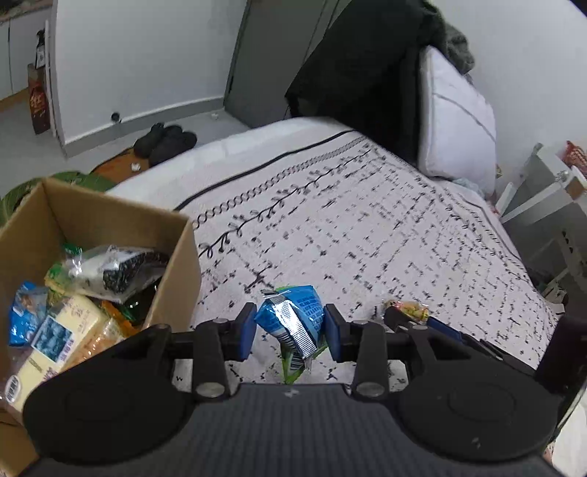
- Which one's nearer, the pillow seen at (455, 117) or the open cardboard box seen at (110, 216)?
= open cardboard box
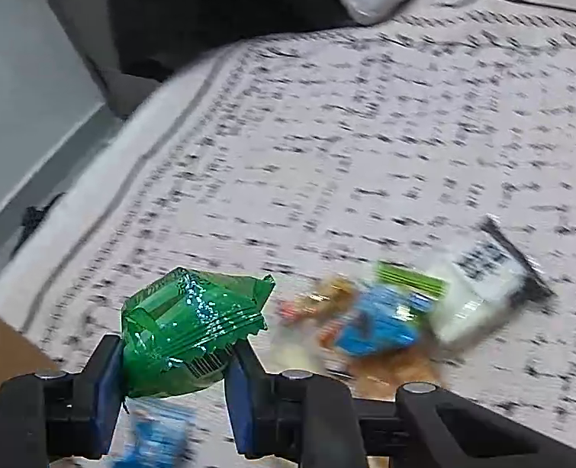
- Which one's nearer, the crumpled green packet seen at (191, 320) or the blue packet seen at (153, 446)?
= crumpled green packet
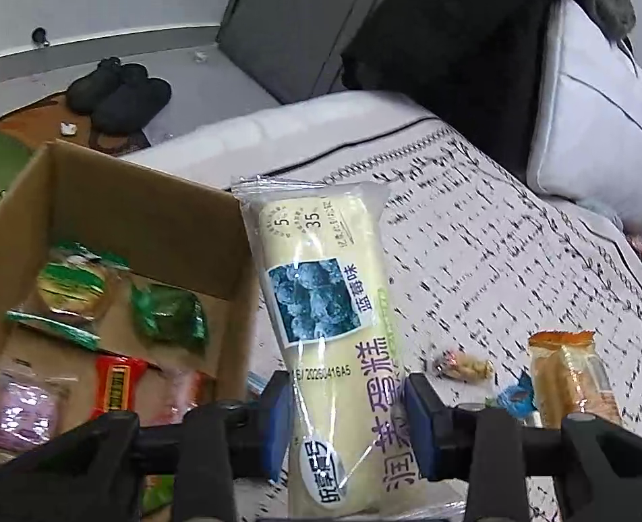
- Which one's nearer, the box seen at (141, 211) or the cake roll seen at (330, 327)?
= cake roll
